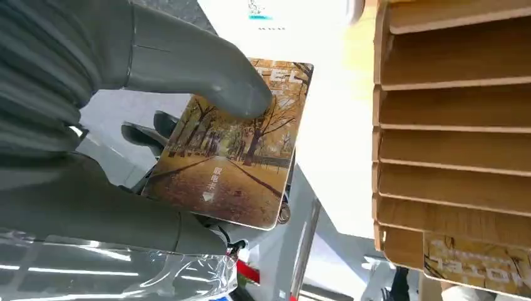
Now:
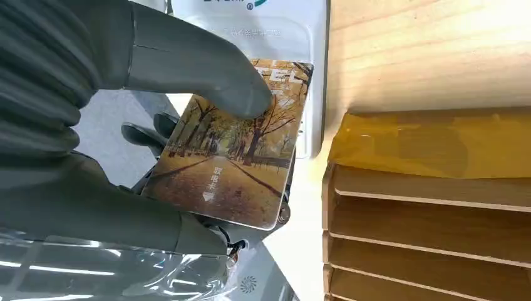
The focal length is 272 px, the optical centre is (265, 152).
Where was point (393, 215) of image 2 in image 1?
[441, 58]
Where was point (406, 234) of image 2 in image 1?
[458, 72]
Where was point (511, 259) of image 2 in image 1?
out of view
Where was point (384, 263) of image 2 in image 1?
[430, 111]
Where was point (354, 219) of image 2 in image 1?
[397, 69]
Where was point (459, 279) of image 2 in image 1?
[516, 112]
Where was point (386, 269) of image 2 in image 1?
[432, 116]
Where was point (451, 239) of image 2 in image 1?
[512, 67]
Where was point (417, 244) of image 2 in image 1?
[471, 78]
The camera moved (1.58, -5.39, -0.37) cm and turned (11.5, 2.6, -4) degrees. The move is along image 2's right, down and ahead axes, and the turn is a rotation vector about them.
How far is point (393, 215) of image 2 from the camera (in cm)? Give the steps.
Same point in image 1: (441, 58)
Lens distortion: small
Corrected for the turn = (441, 58) rotated by (-11.5, -2.6, 4) degrees = (421, 129)
Disparity in y = 129 - 215 = -86 px
Pixels from centre = 129 - 152 = -23 px
Depth = (focal length * move down - pixels from centre * move ahead) / disparity = (272 * (-5.39) - (-23) * (-0.37)) / (-86) = (-1466.08 - 8.51) / (-86) = -1474.59 / (-86) = 17.1 cm
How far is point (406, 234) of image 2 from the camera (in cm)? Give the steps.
Same point in image 1: (458, 72)
Lens distortion: small
Corrected for the turn = (458, 72) rotated by (-11.5, -2.6, 4) degrees = (437, 142)
Disparity in y = 142 - 234 = -92 px
Pixels from centre = 142 - 152 = -10 px
Depth = (focal length * move down - pixels from centre * move ahead) / disparity = (272 * (-5.39) - (-10) * (-0.37)) / (-92) = (-1466.08 - 3.7) / (-92) = -1469.78 / (-92) = 16.0 cm
